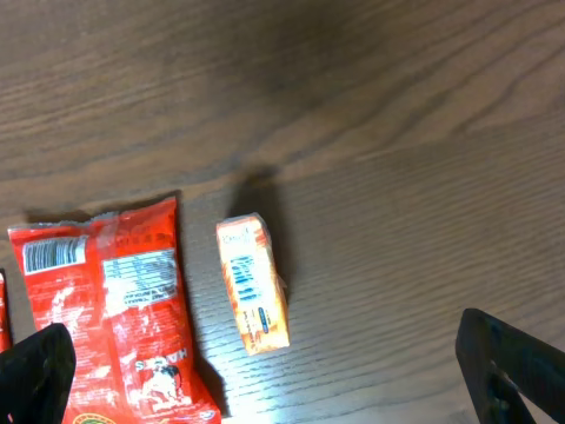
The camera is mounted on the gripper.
Input: Does the white barcode label at (51, 253) measure less than 0.008 m from side to side?
Output: No
Input: Please estimate the real-world length of the packet at (250, 275), taking its longest visible dimension. (in meters) Just the number.
Output: 0.076
Input: Estimate the actual length of the white barcode label at (51, 253). (in meters) Just the number.
Output: 0.040
